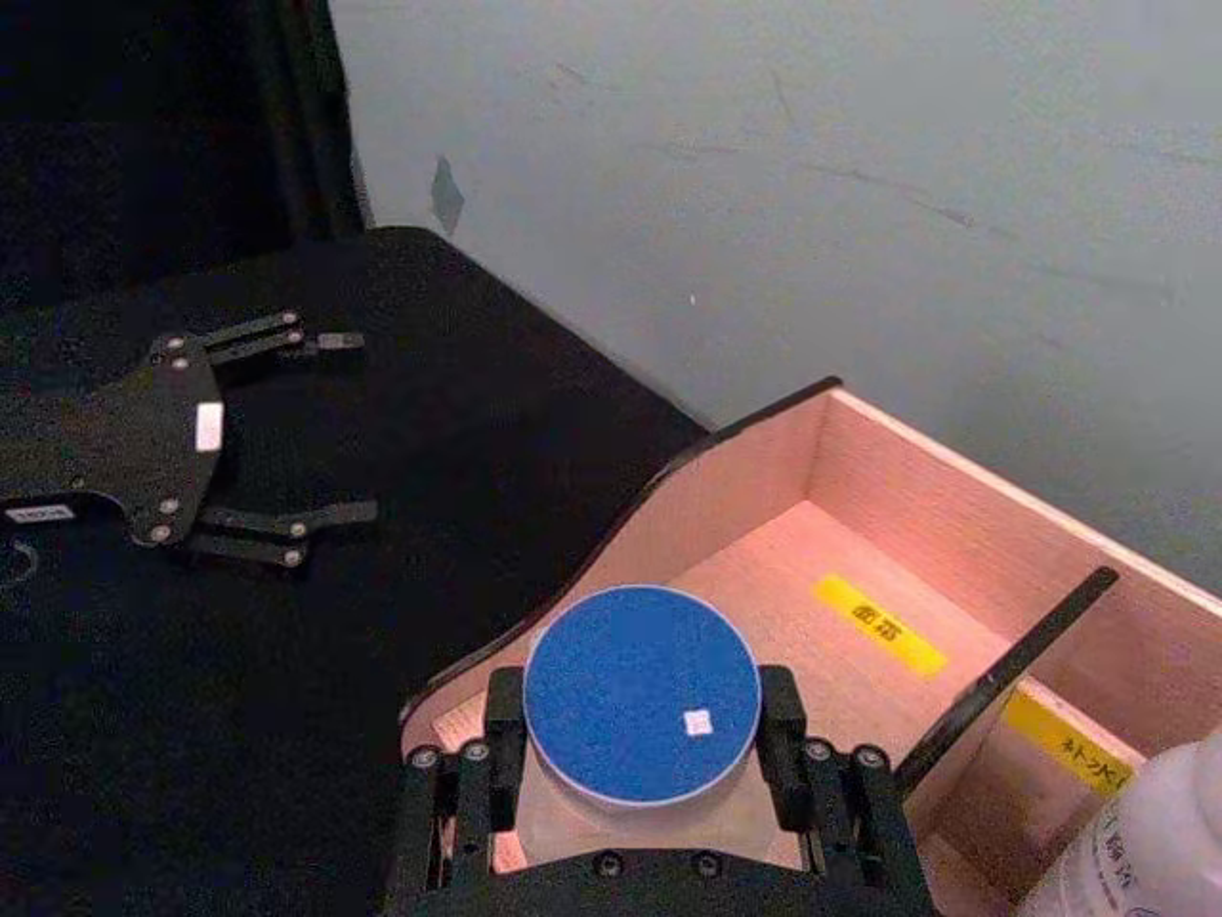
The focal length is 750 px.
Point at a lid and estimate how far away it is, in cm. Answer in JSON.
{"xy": [642, 694], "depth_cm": 14.3}
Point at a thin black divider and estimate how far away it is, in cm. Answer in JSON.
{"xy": [1003, 669], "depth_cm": 18.8}
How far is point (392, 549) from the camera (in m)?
0.408
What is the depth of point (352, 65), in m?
0.766
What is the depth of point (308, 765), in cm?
31.0
